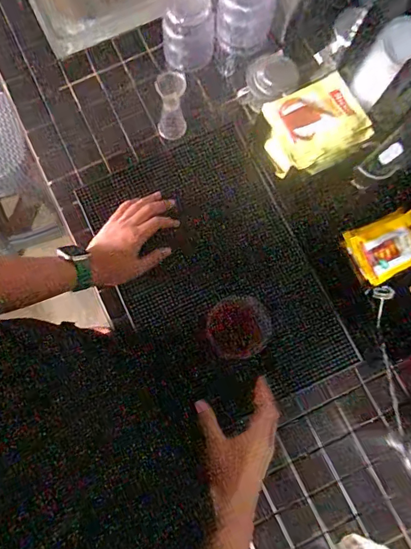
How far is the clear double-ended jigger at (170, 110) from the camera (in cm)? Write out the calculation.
Edges: (170, 70), (170, 142)
Real size ~ 11.2 cm
Size in the image = 142 - 70 = 72 px
Focal length ~ 400 px
Distance = focal length * real size / size in the image = 400 * 11.2 / 72 = 62.2 cm
